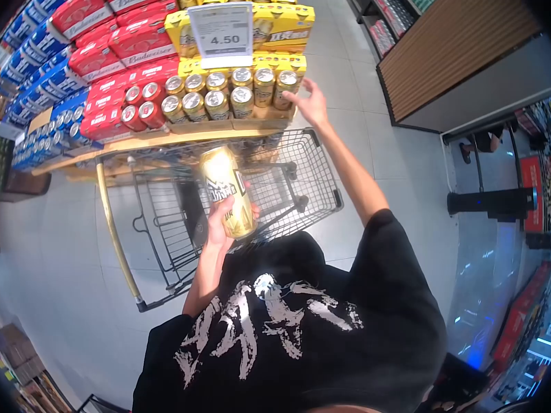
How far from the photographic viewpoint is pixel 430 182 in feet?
4.99

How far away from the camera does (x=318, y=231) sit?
1515mm

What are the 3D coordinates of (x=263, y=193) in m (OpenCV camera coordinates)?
(-0.060, -0.063, 1.039)

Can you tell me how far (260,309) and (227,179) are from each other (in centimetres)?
23.1

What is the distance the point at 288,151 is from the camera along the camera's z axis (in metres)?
1.01

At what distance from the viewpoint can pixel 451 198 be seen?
148.7cm

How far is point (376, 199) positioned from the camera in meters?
0.39

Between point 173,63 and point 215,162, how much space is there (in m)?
0.46

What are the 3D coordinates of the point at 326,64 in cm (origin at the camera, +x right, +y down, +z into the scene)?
(55.8, -154.8, 187.7)

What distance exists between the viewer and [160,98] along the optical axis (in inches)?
19.57

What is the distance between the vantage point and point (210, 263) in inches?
15.49

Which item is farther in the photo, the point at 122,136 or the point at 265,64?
the point at 122,136

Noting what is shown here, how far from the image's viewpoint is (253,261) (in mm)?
545

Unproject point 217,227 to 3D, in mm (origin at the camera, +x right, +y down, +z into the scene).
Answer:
(-103, 37, 366)

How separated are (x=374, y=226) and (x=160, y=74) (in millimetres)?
713

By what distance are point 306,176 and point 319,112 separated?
589 mm

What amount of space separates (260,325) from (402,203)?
72.57 inches

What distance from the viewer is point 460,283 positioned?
150.6 centimetres

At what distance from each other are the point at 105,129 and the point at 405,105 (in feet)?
5.80
